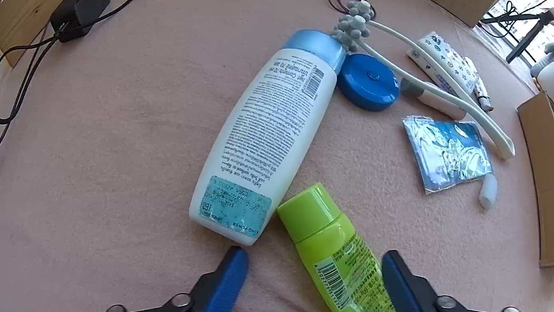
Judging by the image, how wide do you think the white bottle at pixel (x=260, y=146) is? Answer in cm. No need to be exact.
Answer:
Around 4 centimetres across.
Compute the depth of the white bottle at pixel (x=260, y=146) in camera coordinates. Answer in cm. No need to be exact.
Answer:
Roughly 11 centimetres.
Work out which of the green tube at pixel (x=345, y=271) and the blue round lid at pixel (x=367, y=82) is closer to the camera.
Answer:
Going with the green tube.
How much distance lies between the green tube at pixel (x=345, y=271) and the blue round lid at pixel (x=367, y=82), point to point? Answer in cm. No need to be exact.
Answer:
About 13 centimetres apart.
